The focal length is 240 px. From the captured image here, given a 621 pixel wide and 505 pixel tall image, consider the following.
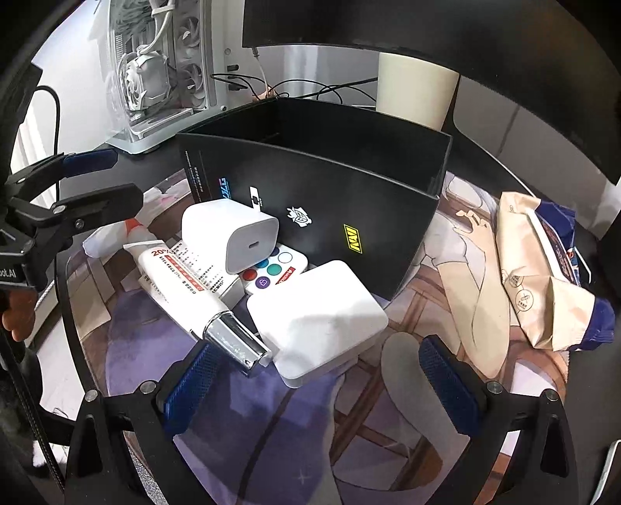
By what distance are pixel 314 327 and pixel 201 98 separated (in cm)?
50.6

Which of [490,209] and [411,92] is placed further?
[490,209]

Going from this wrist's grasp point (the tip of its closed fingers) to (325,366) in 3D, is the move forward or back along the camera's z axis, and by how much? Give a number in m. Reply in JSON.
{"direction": "back", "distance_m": 0.033}

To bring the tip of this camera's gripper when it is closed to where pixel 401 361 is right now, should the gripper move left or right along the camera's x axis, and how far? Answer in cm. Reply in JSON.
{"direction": "right", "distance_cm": 4.1}

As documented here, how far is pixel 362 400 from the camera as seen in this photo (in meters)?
0.102

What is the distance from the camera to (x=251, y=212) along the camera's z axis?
0.128 metres

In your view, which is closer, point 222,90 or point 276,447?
point 276,447

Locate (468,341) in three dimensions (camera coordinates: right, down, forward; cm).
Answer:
(9.0, 4.3, 12.1)

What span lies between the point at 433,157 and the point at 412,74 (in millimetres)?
85

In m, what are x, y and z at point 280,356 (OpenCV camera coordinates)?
(-0.017, 0.035, 0.091)

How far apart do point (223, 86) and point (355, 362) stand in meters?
0.502

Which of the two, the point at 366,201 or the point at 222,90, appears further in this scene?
the point at 222,90

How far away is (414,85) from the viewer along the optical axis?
155mm

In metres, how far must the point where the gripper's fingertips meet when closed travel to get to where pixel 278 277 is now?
0.042

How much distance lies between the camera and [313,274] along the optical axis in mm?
118

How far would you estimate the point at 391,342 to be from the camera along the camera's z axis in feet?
0.399

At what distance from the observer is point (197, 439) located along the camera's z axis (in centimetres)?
8.2

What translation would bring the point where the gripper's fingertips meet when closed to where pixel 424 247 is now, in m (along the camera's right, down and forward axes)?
(0.077, -0.054, 0.038)

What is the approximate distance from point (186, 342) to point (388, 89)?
263mm

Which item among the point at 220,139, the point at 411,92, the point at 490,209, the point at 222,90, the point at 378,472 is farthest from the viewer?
the point at 222,90

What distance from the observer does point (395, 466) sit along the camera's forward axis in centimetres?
8.0

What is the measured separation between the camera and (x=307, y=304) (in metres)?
0.107

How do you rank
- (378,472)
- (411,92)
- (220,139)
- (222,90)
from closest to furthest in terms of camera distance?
(378,472)
(220,139)
(411,92)
(222,90)

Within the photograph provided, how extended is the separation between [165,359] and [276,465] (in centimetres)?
8.1

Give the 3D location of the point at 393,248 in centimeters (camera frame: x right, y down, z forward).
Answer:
(3.4, -1.0, 10.9)

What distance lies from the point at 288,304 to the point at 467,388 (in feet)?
0.270

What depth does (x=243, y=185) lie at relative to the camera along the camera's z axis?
132 mm
